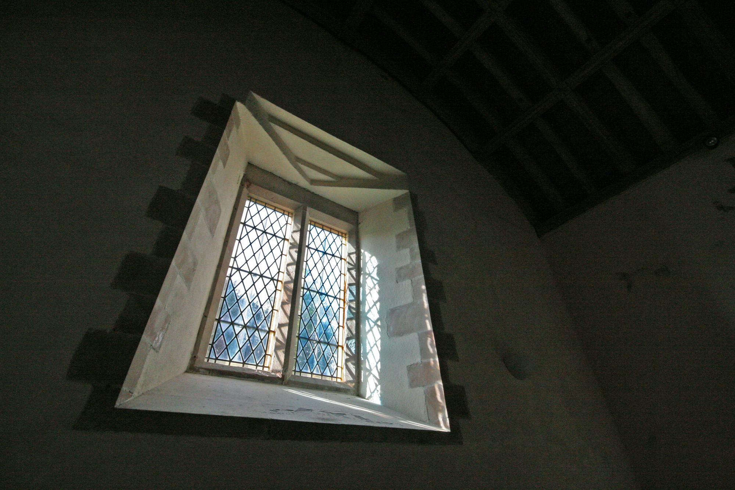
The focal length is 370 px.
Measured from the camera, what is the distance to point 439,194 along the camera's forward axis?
9.83 feet

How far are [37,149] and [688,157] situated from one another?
4.53 m

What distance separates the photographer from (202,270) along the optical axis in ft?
5.89

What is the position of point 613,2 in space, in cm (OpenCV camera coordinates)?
(198, -195, 299)

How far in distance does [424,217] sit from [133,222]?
1.80m

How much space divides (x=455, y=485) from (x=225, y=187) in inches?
71.4

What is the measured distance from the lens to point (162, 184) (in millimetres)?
1482

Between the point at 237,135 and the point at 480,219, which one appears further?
the point at 480,219

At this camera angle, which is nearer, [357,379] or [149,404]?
[149,404]

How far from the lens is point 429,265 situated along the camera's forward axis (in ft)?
7.71

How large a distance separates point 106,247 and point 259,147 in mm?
1324

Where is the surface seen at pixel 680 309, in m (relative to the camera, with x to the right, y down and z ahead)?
(2.39, 0.49, 2.84)

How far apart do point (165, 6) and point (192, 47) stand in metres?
0.33

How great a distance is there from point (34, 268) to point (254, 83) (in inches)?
62.2

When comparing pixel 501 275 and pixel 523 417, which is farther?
pixel 501 275

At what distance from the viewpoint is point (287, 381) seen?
1.96 m

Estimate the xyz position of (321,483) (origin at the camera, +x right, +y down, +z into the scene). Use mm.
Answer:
(-151, 790, 1229)

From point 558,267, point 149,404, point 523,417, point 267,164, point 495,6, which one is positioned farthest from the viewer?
point 558,267

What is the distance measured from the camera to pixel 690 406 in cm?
257

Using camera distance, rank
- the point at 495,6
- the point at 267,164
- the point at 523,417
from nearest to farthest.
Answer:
the point at 523,417 → the point at 267,164 → the point at 495,6

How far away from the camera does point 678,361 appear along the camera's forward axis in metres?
2.73

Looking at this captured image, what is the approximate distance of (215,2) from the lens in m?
2.43

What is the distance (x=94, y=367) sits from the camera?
1.07 m
